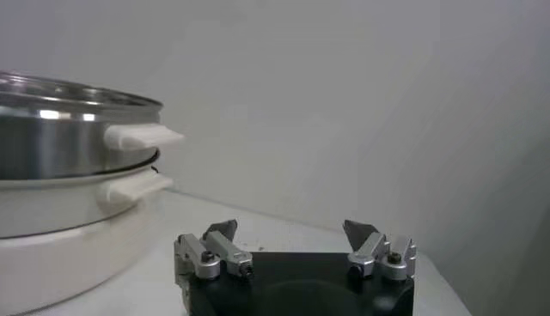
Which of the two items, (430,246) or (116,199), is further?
(430,246)

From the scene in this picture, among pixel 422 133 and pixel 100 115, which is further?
pixel 422 133

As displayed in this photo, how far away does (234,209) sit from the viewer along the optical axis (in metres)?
0.631

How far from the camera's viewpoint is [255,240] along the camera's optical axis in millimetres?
518

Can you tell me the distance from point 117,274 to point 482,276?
0.678 m

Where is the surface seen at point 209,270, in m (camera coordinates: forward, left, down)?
(0.141, 0.035, 0.056)

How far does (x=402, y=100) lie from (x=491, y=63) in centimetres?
16.1

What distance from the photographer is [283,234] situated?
1.832 feet

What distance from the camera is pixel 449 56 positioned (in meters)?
0.512

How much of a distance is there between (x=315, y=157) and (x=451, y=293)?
34.2 centimetres

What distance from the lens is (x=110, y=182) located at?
0.965ft

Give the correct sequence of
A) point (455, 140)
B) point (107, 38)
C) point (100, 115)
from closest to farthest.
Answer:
point (100, 115)
point (455, 140)
point (107, 38)

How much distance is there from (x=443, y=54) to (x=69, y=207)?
61.1 centimetres

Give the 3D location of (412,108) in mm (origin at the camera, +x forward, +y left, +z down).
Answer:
(541, -258, -98)

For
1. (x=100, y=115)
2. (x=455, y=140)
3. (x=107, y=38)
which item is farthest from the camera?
(x=107, y=38)

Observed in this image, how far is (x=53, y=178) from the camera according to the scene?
0.256 m

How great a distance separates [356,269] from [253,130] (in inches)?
19.23

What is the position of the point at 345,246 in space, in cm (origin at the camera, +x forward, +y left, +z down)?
(56.6, -13.6, 17.7)

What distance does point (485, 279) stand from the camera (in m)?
0.582

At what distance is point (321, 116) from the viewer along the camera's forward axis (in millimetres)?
577

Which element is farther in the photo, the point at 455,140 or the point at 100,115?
the point at 455,140

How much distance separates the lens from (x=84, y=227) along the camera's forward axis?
11.56 inches

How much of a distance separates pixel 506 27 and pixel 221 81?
544 mm
